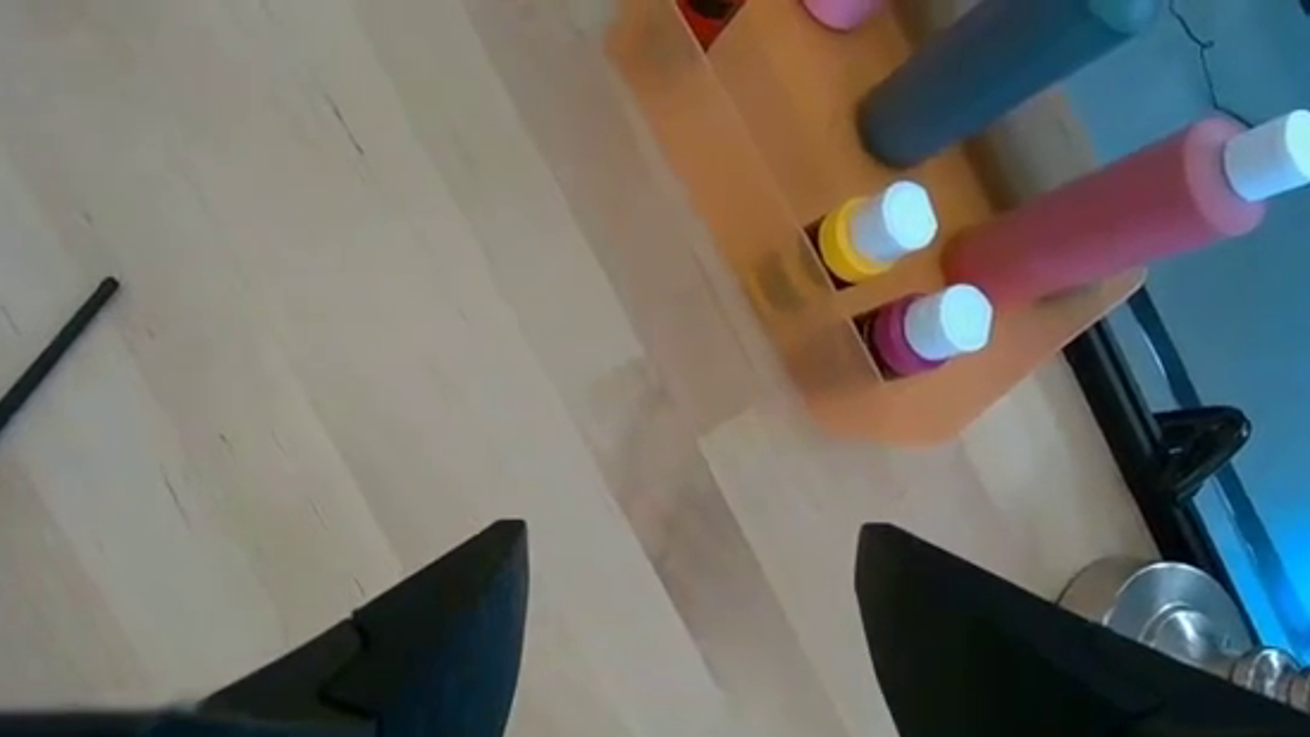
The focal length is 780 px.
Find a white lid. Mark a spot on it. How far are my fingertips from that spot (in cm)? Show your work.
Where the fingertips would meet: at (704, 556), depth ≈ 10.9 cm
White lid: at (1282, 151), depth ≈ 28.5 cm
Forward = object depth − fingertip depth = 28.5 − 10.9 = 17.6 cm
Right of the fingertips ≈ 23.2 cm
Down from the fingertips ≈ -12.0 cm
Straight-line distance = √(forward² + right² + down²) = √(17.6² + 23.2² + (-12.0)²) = 31.5 cm
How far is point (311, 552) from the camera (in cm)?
30.1
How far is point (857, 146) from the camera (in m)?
0.420
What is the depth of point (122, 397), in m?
0.284
